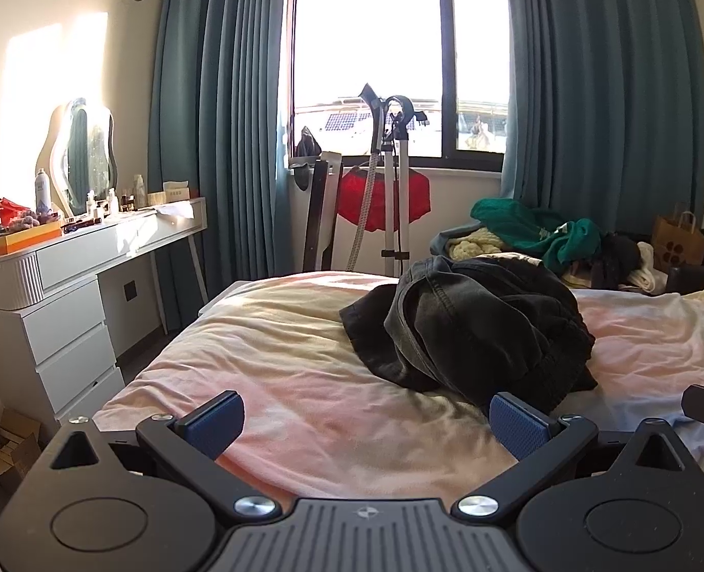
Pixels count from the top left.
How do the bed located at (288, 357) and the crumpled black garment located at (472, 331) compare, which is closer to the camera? The crumpled black garment is closer to the camera.
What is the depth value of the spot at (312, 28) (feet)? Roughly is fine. Depth: 6 ft.
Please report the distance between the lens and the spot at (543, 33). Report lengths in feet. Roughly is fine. Looks like 5 ft.
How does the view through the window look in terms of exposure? Bright and overexposed
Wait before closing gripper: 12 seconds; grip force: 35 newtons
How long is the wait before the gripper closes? The wait is 12 seconds.
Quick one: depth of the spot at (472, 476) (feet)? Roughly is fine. Approximately 1 ft.
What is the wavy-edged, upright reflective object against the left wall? It is a mirror.
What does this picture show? A sunlit bedroom seen from behind a dark gripper, with dark clothing crumpled on a pastel bed, a white dressing table on the left and blue-green curtains around a window.
